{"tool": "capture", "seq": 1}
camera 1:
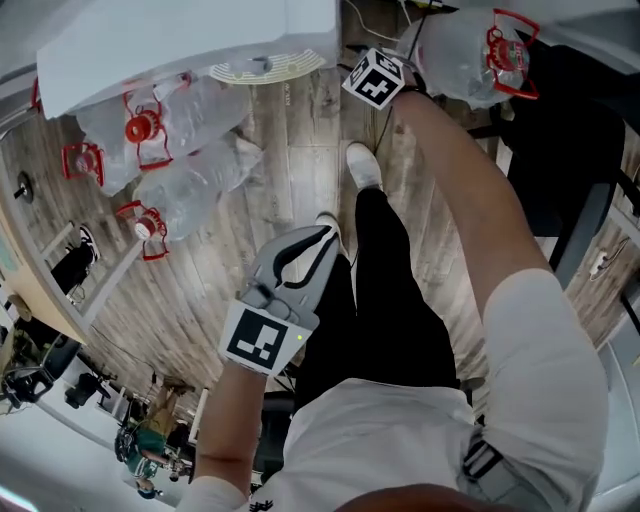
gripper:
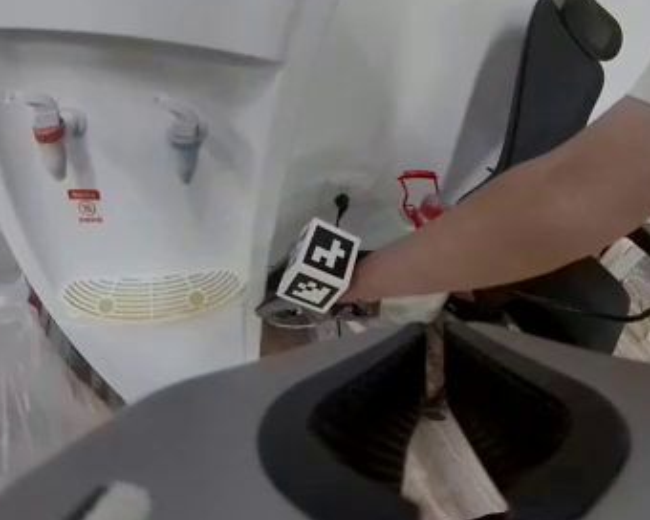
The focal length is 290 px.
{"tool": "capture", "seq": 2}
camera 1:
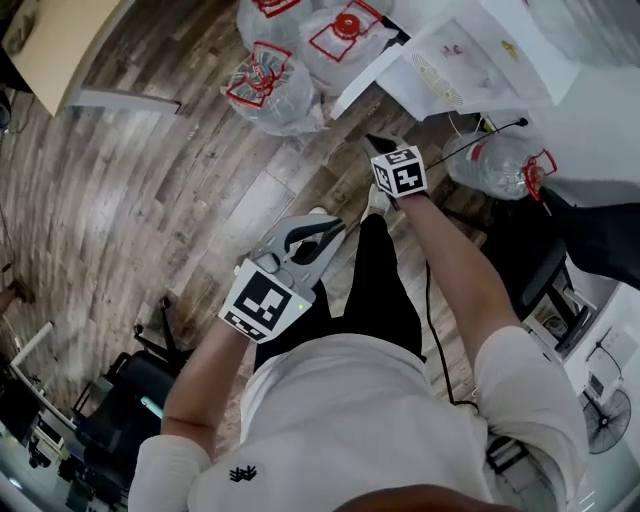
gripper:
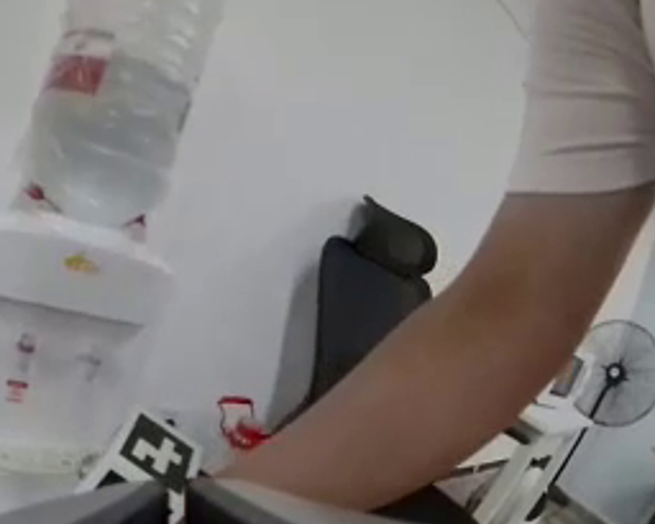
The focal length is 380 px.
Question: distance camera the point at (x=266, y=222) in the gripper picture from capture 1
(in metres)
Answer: About 0.349 m from the camera.

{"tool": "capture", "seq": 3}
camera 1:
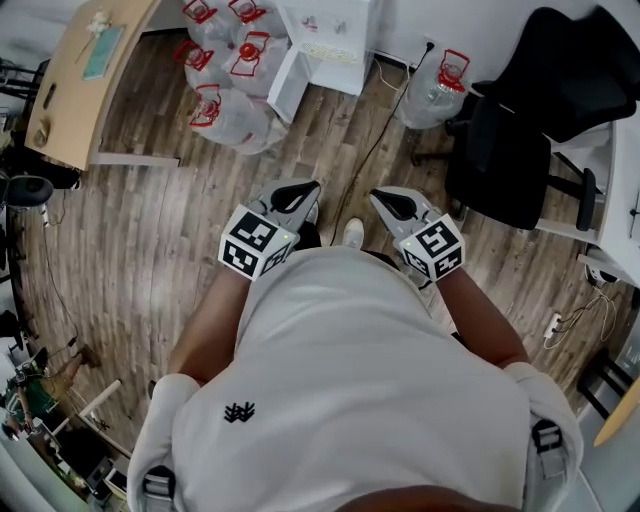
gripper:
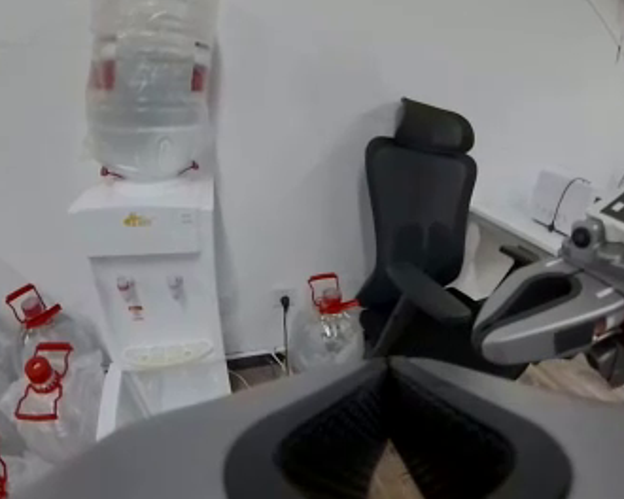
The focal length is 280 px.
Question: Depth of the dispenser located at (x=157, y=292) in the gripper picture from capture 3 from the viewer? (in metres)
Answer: The camera is 0.664 m from the dispenser located at (x=157, y=292) in the gripper picture from capture 3.

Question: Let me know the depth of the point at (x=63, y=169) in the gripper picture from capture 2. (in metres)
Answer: Maybe 0.483 m.

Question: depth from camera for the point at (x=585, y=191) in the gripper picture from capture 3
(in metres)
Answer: Its depth is about 0.854 m.

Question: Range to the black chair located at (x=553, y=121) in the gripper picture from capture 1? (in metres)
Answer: Estimated at 0.526 m.

